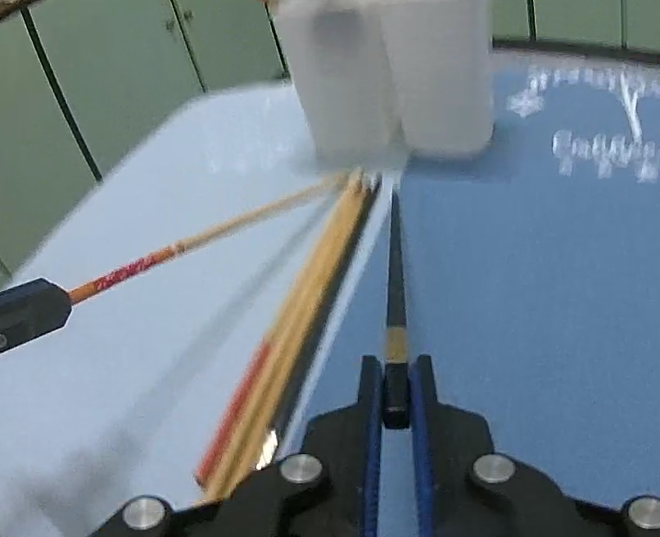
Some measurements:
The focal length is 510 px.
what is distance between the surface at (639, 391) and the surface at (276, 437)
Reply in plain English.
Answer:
It's about 15.8 cm.
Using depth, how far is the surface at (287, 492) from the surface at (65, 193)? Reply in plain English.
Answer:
It's about 163.7 cm.
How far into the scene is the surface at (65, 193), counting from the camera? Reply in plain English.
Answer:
144.8 cm, roughly.
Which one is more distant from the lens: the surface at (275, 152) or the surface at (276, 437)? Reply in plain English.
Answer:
The surface at (275, 152), I'd say.
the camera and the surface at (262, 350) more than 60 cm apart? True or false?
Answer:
false
